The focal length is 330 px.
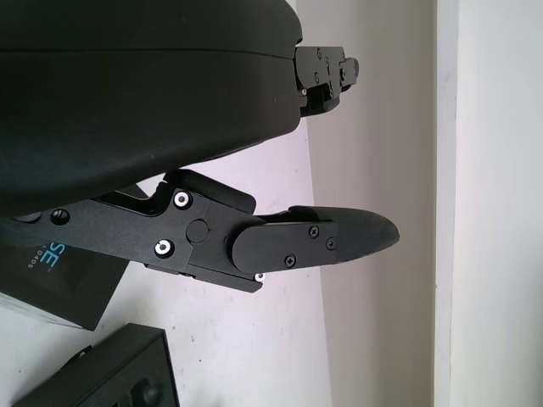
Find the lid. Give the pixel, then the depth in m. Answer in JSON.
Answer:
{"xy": [52, 275], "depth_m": 0.178}

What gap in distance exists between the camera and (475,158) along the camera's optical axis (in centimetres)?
55.5

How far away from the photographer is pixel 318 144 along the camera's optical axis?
2.091 ft

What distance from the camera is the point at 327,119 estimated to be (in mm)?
618

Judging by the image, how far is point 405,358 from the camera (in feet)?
2.286

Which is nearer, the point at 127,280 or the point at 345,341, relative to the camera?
the point at 127,280

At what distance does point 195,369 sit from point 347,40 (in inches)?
21.55

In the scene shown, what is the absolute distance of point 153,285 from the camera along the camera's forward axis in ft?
0.985

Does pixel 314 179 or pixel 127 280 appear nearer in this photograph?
pixel 127 280

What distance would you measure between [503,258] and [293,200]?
0.386 meters

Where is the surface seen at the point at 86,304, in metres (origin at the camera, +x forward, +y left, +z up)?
(0.194, 0.109, -0.061)

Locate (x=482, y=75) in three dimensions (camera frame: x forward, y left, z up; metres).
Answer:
(0.522, -0.335, 0.197)

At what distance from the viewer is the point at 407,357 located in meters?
0.694

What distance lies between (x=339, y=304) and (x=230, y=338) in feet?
1.230

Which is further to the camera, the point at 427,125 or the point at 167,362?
the point at 427,125

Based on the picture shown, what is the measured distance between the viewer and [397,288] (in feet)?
2.166

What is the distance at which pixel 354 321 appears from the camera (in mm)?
717

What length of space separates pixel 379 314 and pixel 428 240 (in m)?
0.192
